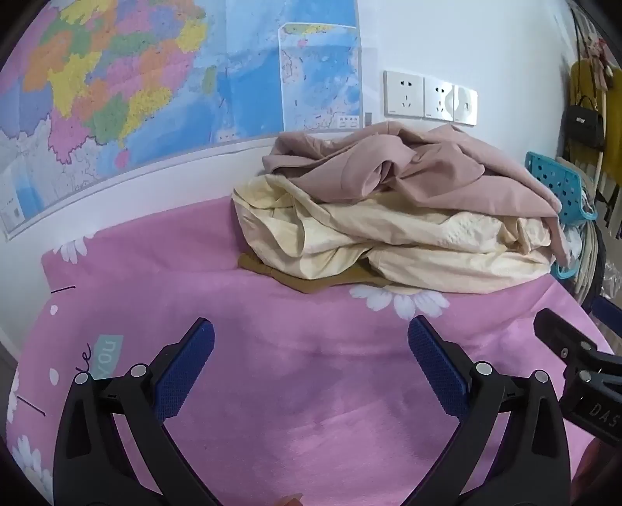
From this vantage point, how far off is the spot at pixel <270, 447>?

approximately 0.107 m

Estimate the camera's range to the spot at pixel <213, 408>.

approximately 0.128 m

Now find how far the spot at pixel <508, 313> is from the spot at pixel <222, 97>.

approximately 0.439 m

